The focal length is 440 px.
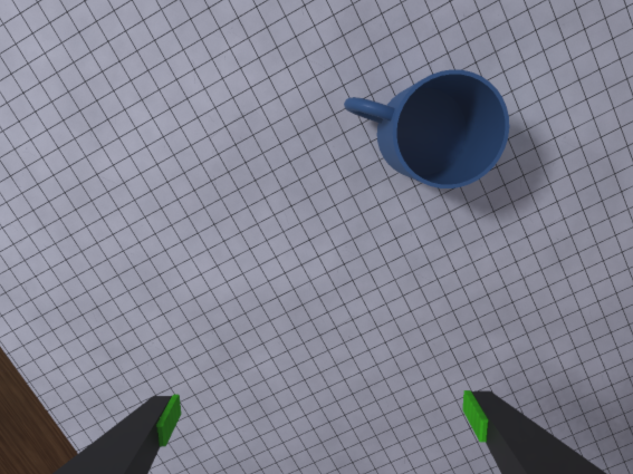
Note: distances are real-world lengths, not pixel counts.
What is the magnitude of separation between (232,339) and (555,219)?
1.120 feet

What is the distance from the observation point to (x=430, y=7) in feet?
1.27

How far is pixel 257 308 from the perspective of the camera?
1.472 feet

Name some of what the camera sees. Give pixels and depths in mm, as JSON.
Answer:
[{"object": "mug", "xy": [440, 128], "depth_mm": 405}]

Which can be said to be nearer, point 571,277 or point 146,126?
point 146,126

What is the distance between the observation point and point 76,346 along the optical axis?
1.508ft

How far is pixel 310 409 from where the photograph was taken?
0.47m

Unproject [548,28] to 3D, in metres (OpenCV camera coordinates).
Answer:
(0.203, -0.183, 0.390)

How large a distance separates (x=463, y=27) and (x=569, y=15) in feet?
0.30

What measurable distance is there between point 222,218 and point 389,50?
218 mm

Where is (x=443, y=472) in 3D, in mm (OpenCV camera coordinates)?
(140, 261, 488)

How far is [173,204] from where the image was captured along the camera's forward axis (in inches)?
16.79

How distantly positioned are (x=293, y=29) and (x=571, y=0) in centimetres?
24.2

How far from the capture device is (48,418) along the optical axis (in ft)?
4.42

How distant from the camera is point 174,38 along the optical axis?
394 millimetres

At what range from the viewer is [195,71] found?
0.40 m

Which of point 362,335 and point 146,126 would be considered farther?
point 362,335
